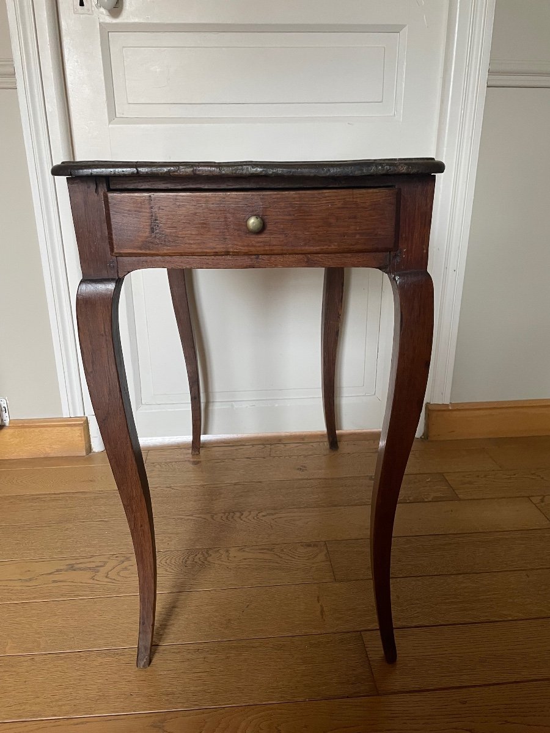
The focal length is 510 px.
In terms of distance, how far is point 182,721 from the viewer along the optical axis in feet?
2.56

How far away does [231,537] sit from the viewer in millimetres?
1189

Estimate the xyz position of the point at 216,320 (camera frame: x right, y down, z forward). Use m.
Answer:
(-0.18, -0.14, 1.52)

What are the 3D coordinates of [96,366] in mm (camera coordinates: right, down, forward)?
(-265, 0, 748)

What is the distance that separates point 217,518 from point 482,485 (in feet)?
2.40

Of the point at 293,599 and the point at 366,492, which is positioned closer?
the point at 293,599

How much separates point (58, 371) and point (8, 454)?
1.04ft

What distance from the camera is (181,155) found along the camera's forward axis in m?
1.33

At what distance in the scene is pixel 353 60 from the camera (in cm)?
129

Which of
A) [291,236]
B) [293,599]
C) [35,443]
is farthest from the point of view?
[35,443]

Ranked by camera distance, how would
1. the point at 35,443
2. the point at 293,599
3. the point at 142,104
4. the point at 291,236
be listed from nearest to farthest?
the point at 291,236, the point at 293,599, the point at 142,104, the point at 35,443

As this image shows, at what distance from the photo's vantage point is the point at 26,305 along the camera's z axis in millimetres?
1438

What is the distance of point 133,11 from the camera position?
3.99 ft

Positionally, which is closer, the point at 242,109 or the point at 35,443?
the point at 242,109

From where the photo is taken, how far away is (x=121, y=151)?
1.31 meters

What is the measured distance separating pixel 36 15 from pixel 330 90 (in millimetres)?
725

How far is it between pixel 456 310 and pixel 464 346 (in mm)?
132

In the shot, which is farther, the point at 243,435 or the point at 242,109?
the point at 243,435

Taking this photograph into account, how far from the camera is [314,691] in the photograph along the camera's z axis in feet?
2.70

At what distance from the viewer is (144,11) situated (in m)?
1.22

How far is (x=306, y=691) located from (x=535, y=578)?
554 mm

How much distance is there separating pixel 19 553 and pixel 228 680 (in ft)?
1.94

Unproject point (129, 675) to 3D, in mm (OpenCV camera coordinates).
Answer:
(-247, 524, 855)
